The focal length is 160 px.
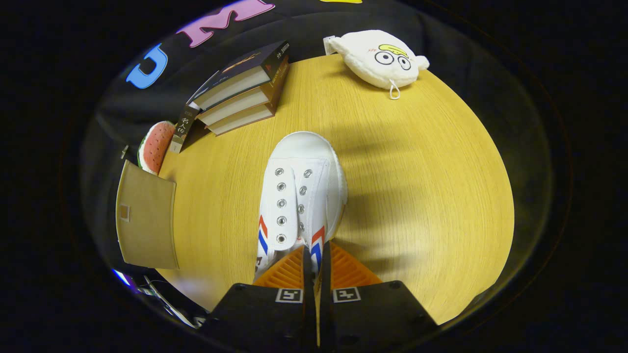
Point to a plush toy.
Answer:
(378, 56)

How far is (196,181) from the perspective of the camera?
11.17 inches

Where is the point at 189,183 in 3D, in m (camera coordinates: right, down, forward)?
(-0.305, 0.002, 0.294)

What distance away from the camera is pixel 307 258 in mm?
115

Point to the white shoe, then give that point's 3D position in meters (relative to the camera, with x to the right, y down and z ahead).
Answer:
(300, 196), at (-0.017, 0.014, 0.146)

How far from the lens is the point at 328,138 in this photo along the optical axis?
0.714 ft

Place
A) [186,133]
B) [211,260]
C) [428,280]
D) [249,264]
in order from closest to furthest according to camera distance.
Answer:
1. [428,280]
2. [249,264]
3. [211,260]
4. [186,133]

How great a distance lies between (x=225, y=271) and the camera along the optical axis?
0.19m

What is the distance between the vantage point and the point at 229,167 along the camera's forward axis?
0.26m

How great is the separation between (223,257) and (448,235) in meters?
0.32

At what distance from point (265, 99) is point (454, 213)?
33.5 centimetres

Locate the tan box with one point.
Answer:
[144,220]

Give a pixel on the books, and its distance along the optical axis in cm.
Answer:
(240, 88), 19.8 cm

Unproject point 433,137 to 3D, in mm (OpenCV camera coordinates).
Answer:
(159, -72, 172)

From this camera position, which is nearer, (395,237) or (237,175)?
(395,237)

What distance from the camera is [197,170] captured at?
0.972 ft

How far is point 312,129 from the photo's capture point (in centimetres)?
23.3

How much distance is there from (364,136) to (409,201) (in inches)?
4.44

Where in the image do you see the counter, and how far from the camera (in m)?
[417, 196], 0.157 m

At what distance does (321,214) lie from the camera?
0.449ft

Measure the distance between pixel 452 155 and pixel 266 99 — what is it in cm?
30.3

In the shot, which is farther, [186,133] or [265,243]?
[186,133]
